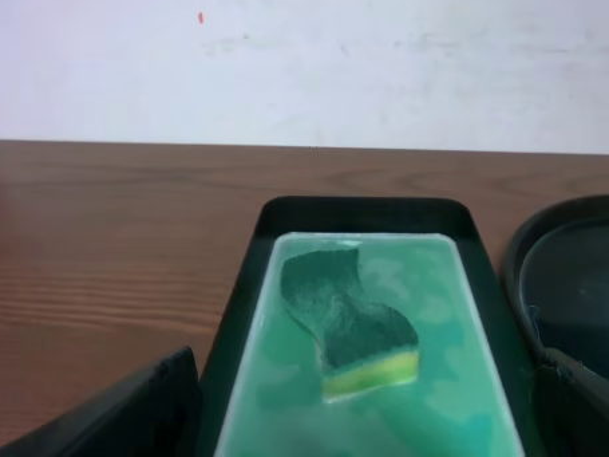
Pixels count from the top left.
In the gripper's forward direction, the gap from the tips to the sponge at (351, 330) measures 14.9 centimeters.
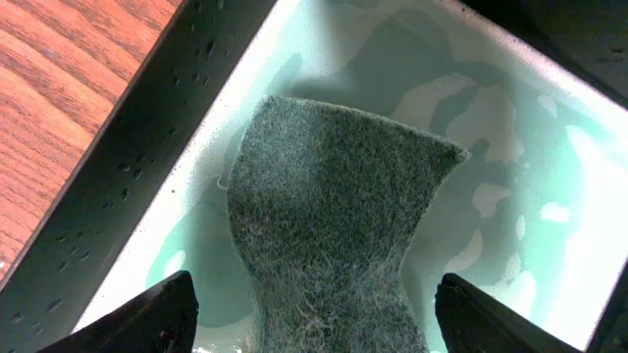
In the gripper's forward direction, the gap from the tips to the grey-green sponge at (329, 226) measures 0.6 centimeters.
